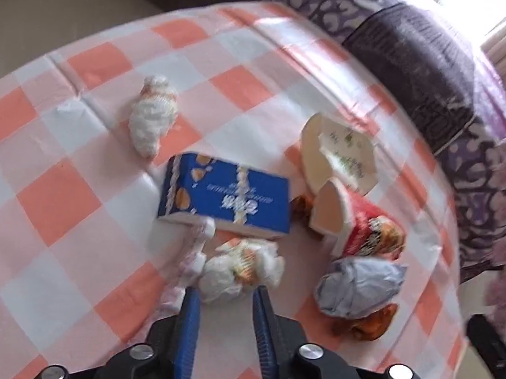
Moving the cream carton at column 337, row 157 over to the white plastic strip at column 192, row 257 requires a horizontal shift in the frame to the left.
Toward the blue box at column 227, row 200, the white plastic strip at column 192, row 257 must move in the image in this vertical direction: up.
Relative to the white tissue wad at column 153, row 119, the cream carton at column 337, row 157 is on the right in the image.
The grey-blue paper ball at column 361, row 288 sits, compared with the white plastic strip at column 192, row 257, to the right in the photo.
